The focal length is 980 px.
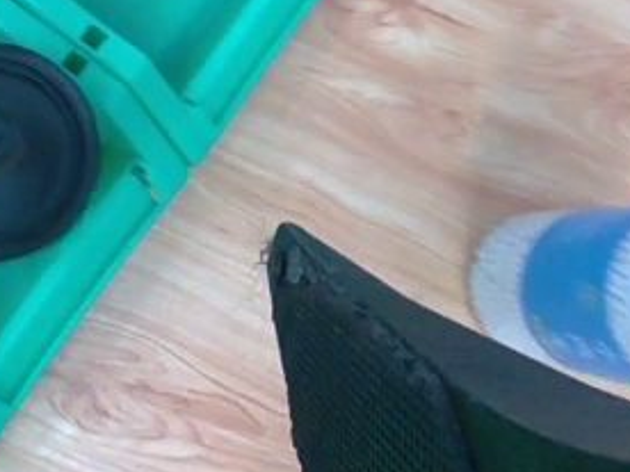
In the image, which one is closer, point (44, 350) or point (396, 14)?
point (44, 350)

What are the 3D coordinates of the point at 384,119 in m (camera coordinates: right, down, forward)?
(0.026, -0.047, 0.414)

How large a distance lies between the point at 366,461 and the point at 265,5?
10.61 inches

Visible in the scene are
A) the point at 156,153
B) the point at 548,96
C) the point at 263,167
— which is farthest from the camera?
the point at 548,96

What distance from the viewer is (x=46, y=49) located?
11.58 inches

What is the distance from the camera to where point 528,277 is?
383 millimetres

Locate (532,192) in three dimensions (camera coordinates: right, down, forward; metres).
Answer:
(0.084, -0.019, 0.434)

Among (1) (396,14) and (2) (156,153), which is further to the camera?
(1) (396,14)

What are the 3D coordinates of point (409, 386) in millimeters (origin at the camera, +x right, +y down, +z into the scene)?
(7, 13, 94)

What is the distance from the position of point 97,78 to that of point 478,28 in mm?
187

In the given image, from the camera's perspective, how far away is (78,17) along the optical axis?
0.970 ft

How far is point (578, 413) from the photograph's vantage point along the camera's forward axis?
0.09m

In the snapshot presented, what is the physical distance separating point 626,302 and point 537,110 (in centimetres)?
12.6

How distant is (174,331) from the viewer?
1.269ft

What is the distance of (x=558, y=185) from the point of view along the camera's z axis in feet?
1.44

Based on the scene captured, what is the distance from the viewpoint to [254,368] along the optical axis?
15.63 inches

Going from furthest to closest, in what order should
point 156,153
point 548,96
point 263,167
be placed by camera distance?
point 548,96
point 263,167
point 156,153

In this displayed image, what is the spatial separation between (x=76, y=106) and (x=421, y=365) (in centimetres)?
19.0

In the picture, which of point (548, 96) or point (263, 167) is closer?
point (263, 167)

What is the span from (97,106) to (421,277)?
168 mm

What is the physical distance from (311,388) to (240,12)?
24.3 centimetres

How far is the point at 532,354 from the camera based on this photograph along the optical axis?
0.40 m

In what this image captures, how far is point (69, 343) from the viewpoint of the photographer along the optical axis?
374 mm
